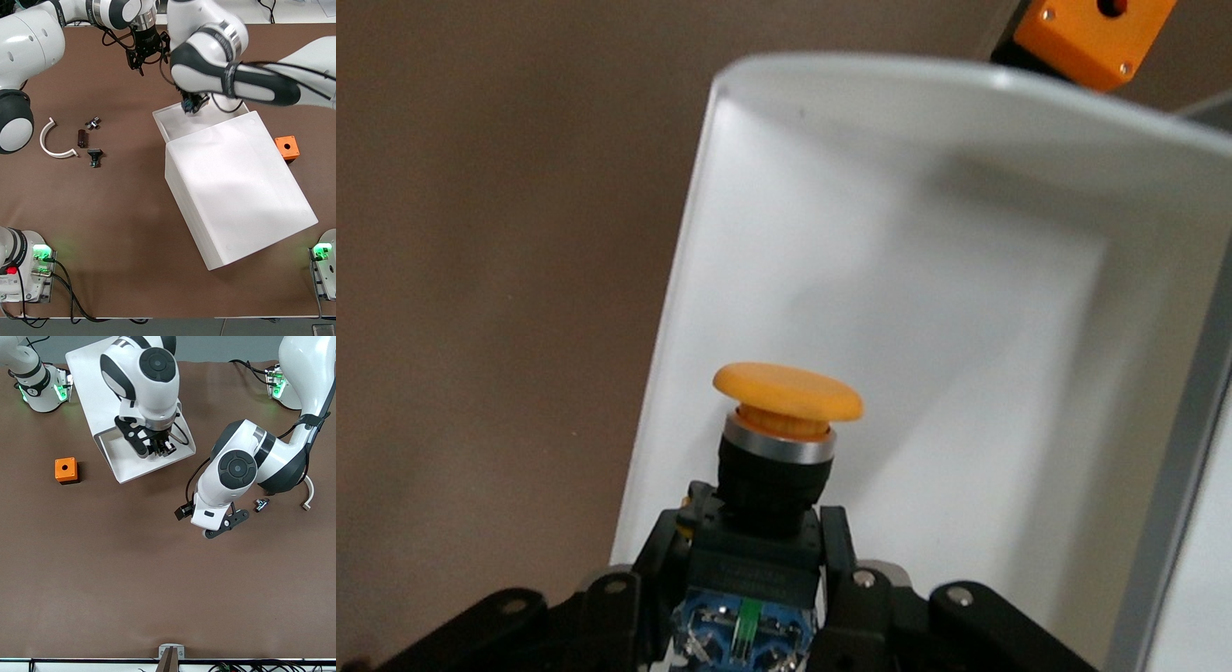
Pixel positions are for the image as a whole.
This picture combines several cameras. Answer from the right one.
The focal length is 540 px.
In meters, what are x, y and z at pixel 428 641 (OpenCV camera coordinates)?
(-0.065, 0.055, 0.098)

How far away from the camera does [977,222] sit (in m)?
0.197

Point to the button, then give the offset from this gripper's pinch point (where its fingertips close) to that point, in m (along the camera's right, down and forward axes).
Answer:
[772, 462], offset (0.007, -0.029, -0.029)

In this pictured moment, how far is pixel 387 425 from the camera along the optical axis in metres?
0.387

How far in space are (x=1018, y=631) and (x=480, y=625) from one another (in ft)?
0.328

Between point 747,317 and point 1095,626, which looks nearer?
point 747,317

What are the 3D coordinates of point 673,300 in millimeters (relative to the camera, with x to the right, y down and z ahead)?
(-39, -13, 185)

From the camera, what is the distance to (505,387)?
39.3cm

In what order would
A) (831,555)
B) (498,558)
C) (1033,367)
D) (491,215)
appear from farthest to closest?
(498,558) → (491,215) → (1033,367) → (831,555)

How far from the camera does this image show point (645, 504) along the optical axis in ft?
0.632

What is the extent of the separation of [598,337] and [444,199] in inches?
5.52

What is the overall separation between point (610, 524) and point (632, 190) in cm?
25.1

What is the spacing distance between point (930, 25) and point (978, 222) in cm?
27.7

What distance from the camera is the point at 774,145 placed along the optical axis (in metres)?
0.184

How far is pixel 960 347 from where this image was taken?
20.1 cm

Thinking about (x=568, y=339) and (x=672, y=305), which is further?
(x=568, y=339)

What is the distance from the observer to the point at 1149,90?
0.421 meters

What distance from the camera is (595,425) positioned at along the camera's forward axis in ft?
1.323
